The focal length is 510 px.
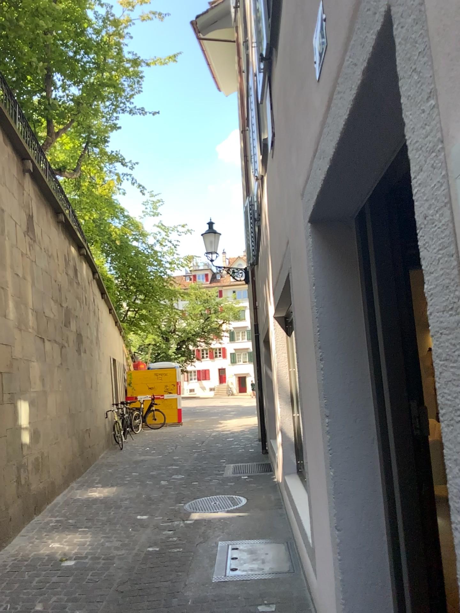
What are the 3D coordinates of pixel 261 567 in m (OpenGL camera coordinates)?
(0.22, -1.93, -3.75)

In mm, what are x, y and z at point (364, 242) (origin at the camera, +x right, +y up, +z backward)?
(579, 274, -2217)

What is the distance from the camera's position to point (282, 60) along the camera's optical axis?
2.78 metres

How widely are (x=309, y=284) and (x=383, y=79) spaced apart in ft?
3.81

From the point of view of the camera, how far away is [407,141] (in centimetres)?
89

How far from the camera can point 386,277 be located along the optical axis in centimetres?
202

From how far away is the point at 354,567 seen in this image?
2049 mm

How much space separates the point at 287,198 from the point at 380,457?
1887mm

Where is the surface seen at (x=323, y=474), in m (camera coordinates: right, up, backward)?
(0.39, -0.71, -2.15)

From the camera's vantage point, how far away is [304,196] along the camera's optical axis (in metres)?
2.17

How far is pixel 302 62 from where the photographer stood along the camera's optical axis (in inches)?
85.2

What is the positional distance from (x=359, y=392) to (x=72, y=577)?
9.64 ft

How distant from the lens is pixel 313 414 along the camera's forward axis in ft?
7.60

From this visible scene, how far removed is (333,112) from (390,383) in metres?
0.99

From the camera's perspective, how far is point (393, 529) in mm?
1924

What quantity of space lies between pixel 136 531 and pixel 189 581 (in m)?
1.29

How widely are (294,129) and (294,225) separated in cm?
73

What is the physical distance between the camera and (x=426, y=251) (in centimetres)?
83
